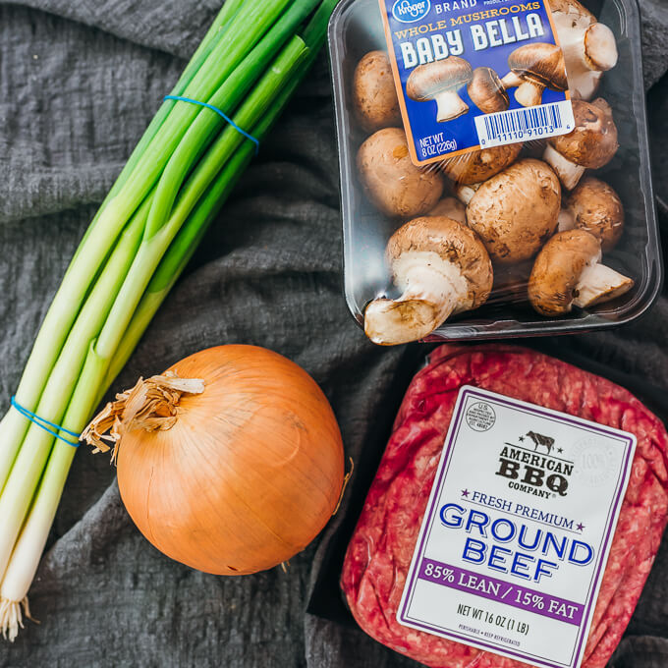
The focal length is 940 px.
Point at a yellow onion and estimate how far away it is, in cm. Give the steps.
Location: (226, 458)
Edge pixels: (94, 420), (340, 491)
Size in the image = √((340 − 94)² + (491 − 420)²) = 256 px
Physical size ≈ 9.8 cm
Distance from the camera = focal length × physical size / size in the image = 940 × 9.8 / 256 = 36.0 cm
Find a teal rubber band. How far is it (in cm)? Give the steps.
Location: (219, 114)
Edge pixels: (165, 95), (258, 141)
Size in the image = √((258 − 165)² + (141 − 95)²) = 104 px
Physical size ≈ 4.5 cm
Distance from the camera = focal length × physical size / size in the image = 940 × 4.5 / 104 = 40.7 cm
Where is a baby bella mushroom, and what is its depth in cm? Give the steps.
Location: (429, 280)
Edge pixels: (377, 343), (470, 230)
Size in the image = √((470 − 377)² + (343 − 230)²) = 146 px
Physical size ≈ 5.1 cm
Distance from the camera = focal length × physical size / size in the image = 940 × 5.1 / 146 = 32.8 cm
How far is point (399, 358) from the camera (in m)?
0.437
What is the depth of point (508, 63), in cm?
33.8
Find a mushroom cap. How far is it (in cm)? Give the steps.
Location: (448, 250)
Edge pixels: (403, 225), (492, 280)
Size in the image = √((492 − 403)² + (280 − 225)²) = 105 px
Physical size ≈ 3.7 cm
Distance from the camera = focal length × physical size / size in the image = 940 × 3.7 / 105 = 33.1 cm
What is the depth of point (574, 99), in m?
0.342
